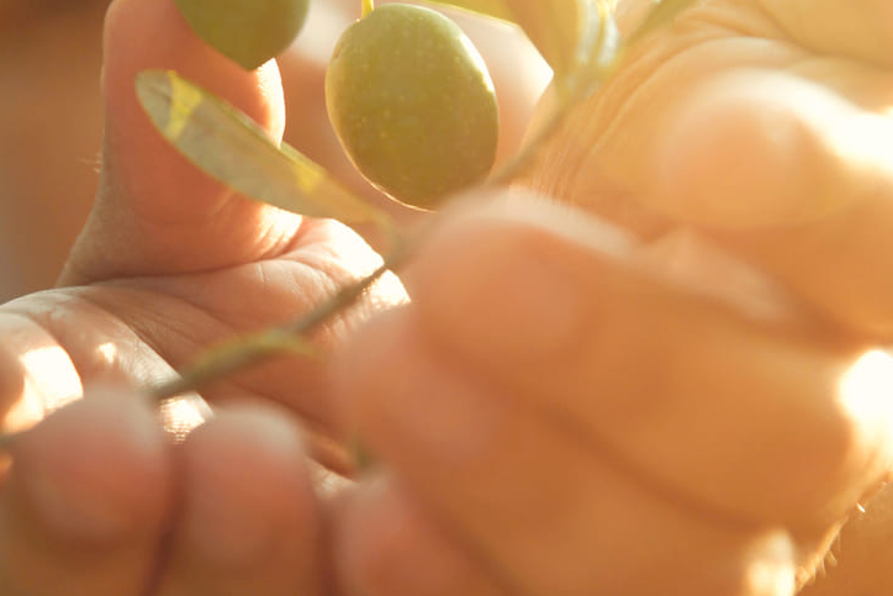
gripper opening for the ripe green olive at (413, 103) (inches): 0.7
